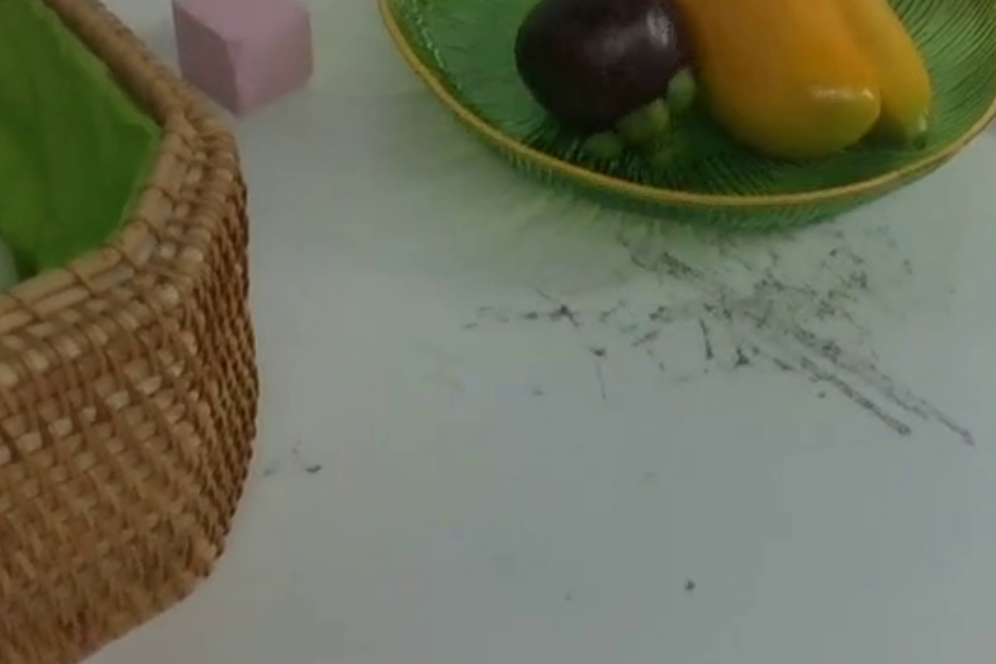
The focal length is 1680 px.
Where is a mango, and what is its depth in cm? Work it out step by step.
Location: (773, 43)
Opposite edges: (698, 74), (842, 0)
Size in pixels = sqrt((842 - 698)**2 + (74 - 0)**2) = 162 px
True size ~ 6.4 cm
Distance from the camera = focal length * true size / size in pixels = 1680 * 6.4 / 162 = 66.4 cm
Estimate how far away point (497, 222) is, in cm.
60.7
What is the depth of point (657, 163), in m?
0.636
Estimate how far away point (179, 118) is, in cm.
43.4
